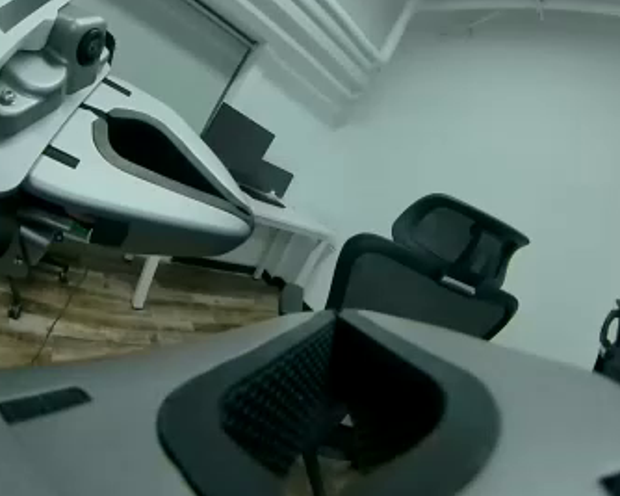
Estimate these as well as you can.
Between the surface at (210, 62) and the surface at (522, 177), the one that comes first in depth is the surface at (522, 177).
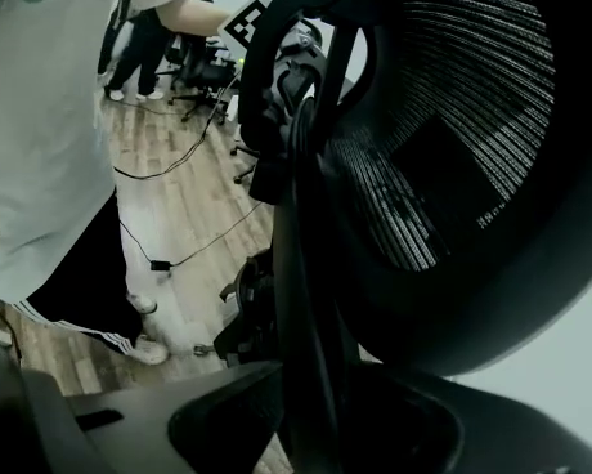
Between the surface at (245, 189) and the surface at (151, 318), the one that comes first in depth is the surface at (151, 318).
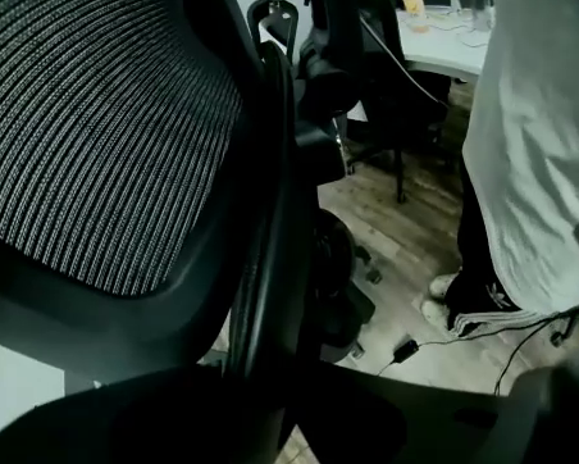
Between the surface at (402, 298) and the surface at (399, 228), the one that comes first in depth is the surface at (402, 298).
